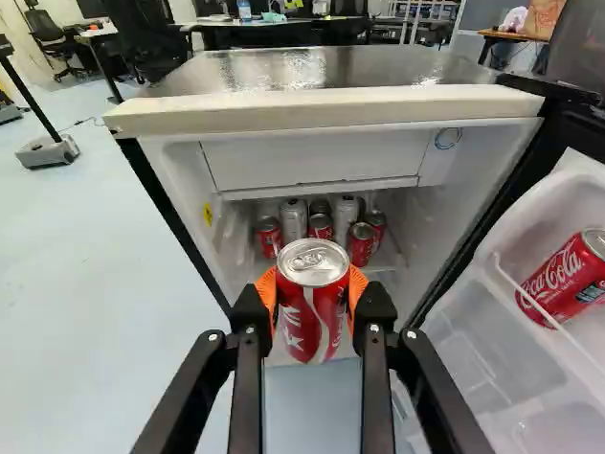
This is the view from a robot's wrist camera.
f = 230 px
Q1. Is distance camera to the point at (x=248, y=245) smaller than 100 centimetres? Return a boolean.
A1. True

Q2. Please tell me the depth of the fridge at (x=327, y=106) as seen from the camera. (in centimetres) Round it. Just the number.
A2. 22

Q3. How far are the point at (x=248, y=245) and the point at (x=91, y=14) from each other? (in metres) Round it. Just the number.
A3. 3.31

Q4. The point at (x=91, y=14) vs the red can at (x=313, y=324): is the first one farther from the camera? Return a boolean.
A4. True

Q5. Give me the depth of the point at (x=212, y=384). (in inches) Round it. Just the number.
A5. 4

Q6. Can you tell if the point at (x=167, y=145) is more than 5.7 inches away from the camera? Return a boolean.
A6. True

